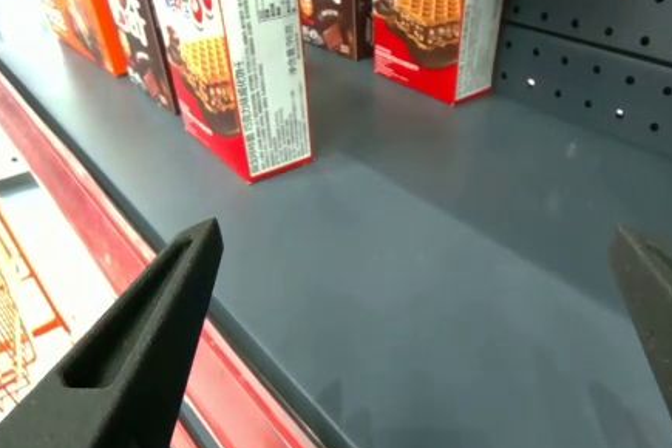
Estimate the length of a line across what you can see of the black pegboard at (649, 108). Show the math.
Real size ≈ 5.5 cm
Edges: (640, 144), (661, 65)
Apparent size = sqrt((661 - 640)^2 + (144 - 65)^2) = 82 px
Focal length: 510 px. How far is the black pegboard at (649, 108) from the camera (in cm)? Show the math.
Depth = focal length * real size / apparent size = 510 * 5.5 / 82 = 34.2 cm
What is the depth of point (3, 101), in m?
0.438
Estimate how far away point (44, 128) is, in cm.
37.5
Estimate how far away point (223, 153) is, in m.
0.340
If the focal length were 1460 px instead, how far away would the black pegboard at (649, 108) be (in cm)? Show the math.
Depth = focal length * real size / apparent size = 1460 * 5.5 / 82 = 97.9 cm
